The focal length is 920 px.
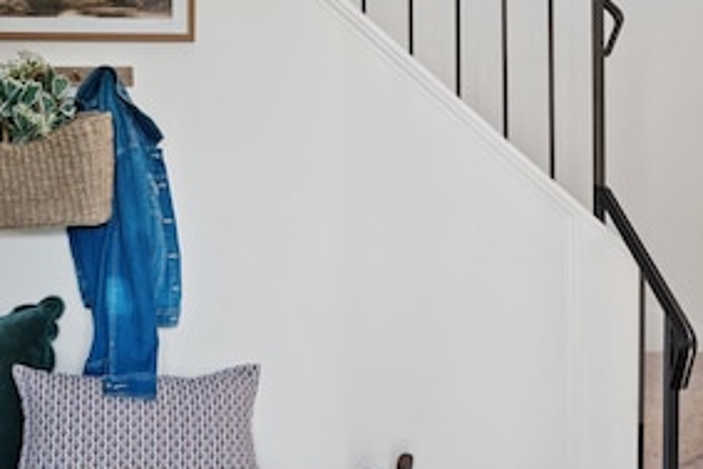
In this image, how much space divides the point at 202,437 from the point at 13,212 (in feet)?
2.38

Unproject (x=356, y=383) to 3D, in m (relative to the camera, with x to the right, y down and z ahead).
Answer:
(0.01, 0.40, 2.47)

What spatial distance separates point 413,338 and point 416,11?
138 cm

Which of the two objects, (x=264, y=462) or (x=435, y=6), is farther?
(x=435, y=6)

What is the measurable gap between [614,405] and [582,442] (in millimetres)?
130

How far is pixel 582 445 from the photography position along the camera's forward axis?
8.16ft

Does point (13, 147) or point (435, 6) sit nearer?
point (13, 147)

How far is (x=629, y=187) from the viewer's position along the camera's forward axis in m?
3.49

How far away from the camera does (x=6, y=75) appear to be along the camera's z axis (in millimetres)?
2118

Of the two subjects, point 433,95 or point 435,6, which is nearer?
point 433,95

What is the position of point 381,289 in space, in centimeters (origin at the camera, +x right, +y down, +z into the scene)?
(8, 15, 247)

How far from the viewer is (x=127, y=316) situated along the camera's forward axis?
7.50ft

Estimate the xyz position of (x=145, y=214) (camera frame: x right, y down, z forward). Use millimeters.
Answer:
(-532, -51, 2327)

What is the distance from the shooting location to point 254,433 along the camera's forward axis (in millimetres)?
2437

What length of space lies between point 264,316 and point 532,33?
162cm

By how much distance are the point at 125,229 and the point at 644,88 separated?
2.09 m

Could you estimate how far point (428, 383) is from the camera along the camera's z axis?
97.8 inches

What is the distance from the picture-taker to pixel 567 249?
249cm

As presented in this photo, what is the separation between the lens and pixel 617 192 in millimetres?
3470

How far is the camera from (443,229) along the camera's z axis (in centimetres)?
248

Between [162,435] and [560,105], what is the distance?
2.00 metres
